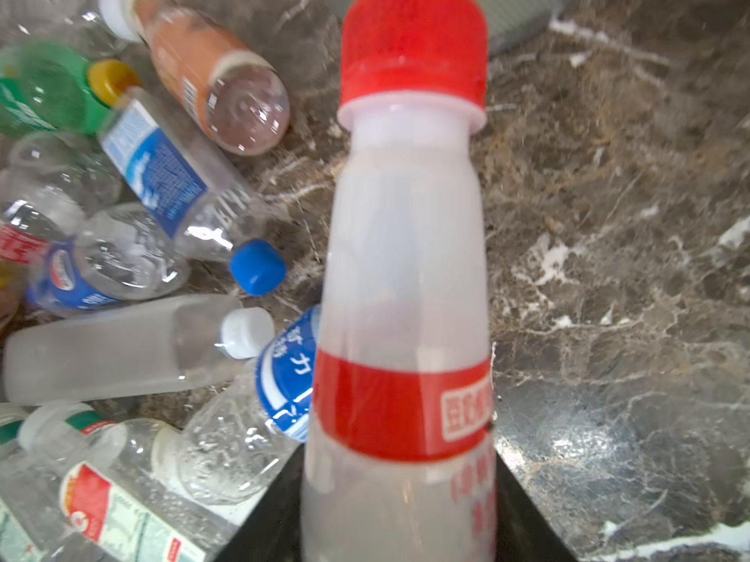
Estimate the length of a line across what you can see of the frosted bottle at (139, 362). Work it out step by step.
Real size ≈ 5.5 cm
Edge pixels: (131, 305), (144, 394)
Size in the image = sqrt((144 - 131)^2 + (394 - 305)^2) = 90 px
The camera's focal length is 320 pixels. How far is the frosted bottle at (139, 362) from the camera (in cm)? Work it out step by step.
Distance = focal length * real size / size in the image = 320 * 5.5 / 90 = 19.6 cm
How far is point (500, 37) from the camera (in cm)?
18.7
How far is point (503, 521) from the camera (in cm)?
6.4
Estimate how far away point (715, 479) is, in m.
0.166
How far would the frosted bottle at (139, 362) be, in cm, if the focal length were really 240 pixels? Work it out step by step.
Distance = focal length * real size / size in the image = 240 * 5.5 / 90 = 14.7 cm
